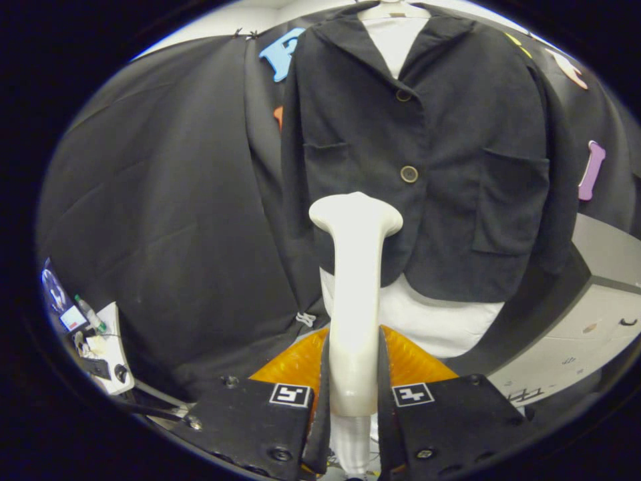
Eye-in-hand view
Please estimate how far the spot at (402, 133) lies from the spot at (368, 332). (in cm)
19.8 centimeters.
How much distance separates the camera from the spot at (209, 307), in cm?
79.9 centimeters.
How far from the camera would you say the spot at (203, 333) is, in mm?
784 millimeters.
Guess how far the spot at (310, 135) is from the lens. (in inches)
9.6 inches.
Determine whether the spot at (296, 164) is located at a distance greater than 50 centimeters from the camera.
No.
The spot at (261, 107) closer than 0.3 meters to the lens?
No.
